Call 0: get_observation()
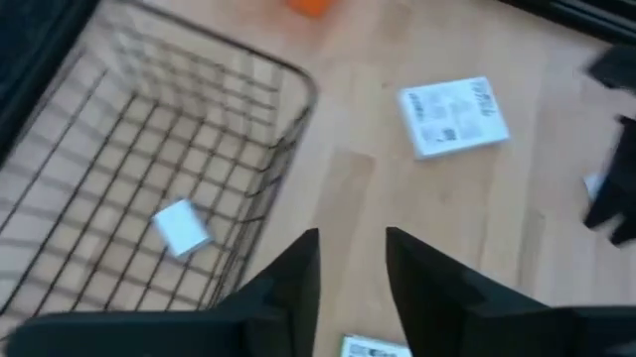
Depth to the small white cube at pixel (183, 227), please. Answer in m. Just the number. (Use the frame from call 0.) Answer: 0.292
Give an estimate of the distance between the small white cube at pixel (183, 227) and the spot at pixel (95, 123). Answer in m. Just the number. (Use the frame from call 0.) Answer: 0.141
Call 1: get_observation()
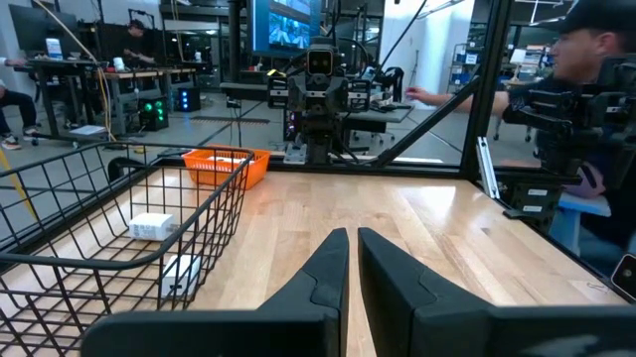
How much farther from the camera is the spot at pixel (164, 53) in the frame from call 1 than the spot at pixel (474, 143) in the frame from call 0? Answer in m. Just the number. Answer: 3.854
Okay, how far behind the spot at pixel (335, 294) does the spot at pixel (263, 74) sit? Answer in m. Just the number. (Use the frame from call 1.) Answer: 1.293
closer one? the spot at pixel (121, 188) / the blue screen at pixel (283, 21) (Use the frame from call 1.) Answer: spot at pixel (121, 188)
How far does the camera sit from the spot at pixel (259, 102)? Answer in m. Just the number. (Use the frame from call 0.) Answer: 0.349
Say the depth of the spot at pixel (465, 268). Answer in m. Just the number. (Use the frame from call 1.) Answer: 0.411
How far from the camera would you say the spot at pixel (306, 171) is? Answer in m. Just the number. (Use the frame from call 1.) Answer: 0.745
